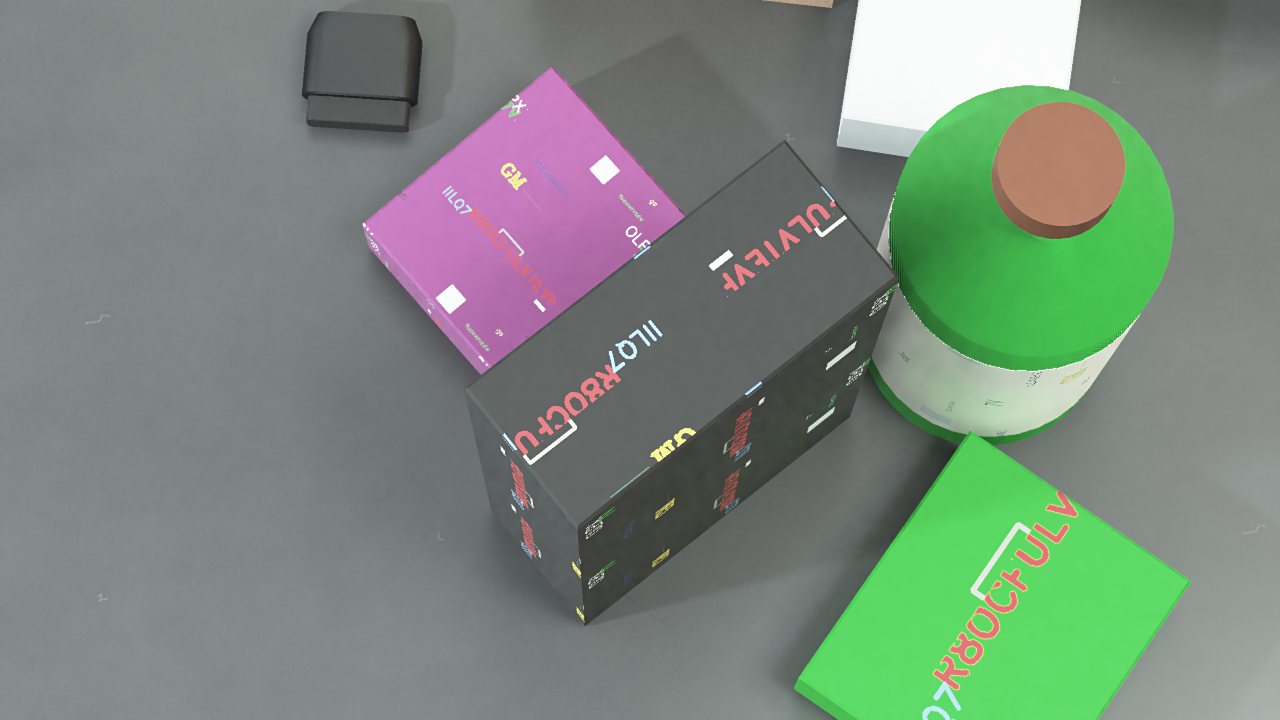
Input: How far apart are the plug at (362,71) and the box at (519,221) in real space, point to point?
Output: 69 mm
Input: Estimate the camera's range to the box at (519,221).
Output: 964 mm
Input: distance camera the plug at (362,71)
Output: 992 mm
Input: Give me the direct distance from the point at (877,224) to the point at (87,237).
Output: 225 mm
